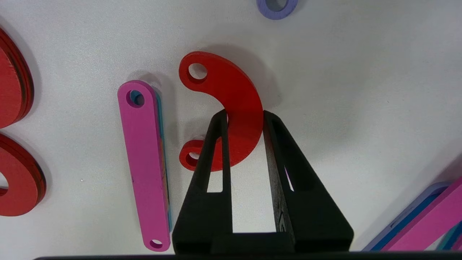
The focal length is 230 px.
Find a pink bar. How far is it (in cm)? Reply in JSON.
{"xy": [138, 116], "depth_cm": 12.6}
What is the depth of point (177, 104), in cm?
13.3
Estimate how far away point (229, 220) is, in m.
0.07
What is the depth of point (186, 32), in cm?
11.6
